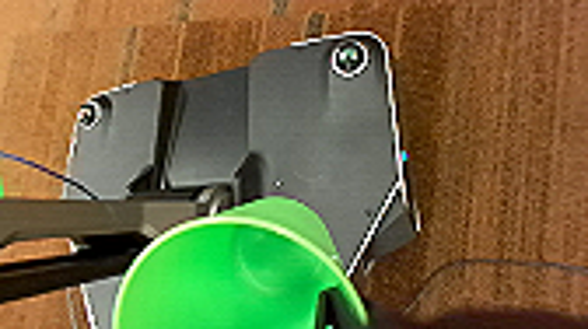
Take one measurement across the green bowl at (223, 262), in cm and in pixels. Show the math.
Actual size ≈ 8.9 cm
Opposite edges: (134, 262), (341, 262)
Size in the image = 341 - 134 = 207 px
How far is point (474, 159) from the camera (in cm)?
64.7
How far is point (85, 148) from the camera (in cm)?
63.8
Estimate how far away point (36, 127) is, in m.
1.120
